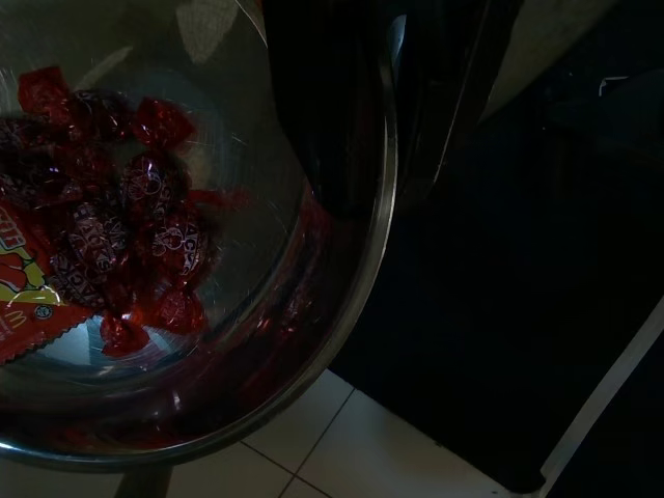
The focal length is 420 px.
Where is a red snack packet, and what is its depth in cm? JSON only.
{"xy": [160, 127], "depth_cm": 13.6}
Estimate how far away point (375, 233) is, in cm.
7.6
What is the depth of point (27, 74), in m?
0.136
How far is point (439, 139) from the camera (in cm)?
6.6
